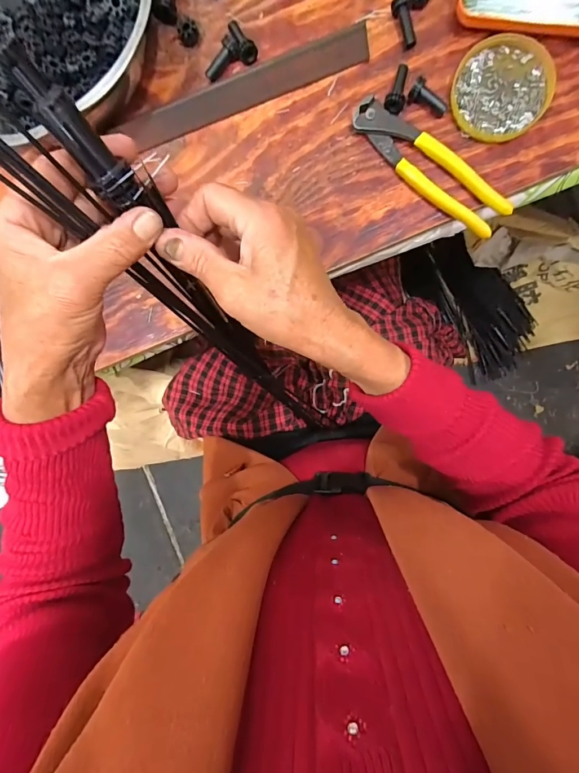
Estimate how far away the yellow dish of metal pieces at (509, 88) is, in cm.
33.9
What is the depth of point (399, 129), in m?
0.338
